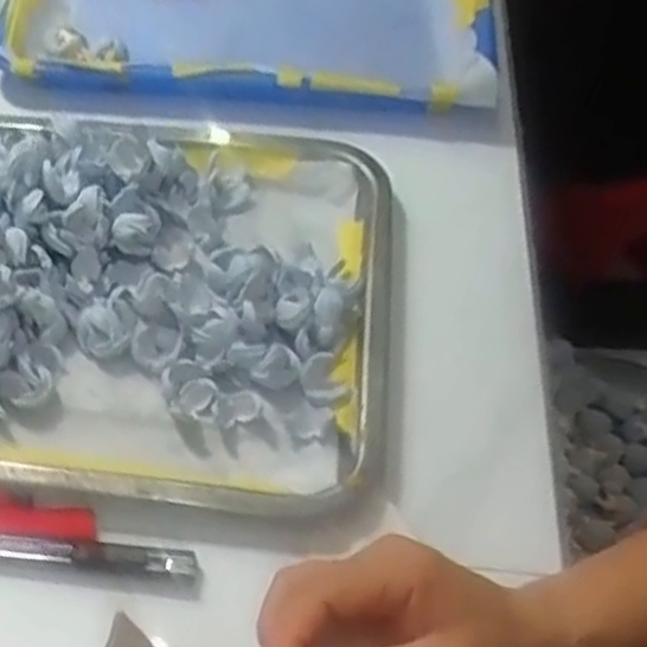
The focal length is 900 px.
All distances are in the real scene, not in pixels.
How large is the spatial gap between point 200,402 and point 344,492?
8.7 centimetres

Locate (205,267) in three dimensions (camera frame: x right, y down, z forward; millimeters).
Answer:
(-69, -32, 527)

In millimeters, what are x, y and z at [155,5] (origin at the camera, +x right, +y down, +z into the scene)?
(-130, -238, 706)

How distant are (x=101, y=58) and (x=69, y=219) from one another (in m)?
0.164

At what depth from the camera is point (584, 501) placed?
866 millimetres

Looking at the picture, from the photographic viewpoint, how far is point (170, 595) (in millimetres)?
409

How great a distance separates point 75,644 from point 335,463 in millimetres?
155

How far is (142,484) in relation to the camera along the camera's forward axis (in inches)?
16.53

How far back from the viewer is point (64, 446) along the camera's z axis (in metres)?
0.448

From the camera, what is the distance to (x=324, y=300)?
1.646 feet

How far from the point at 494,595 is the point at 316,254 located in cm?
23.7

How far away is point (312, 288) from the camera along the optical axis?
0.522m

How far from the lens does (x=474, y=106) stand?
61.9 centimetres

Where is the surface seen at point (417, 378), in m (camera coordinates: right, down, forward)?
(0.047, 0.030, 0.486)

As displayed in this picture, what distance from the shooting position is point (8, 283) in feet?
1.476

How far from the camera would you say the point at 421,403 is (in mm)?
480

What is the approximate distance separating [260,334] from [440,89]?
0.693 ft

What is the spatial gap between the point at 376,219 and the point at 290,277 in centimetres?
7.6
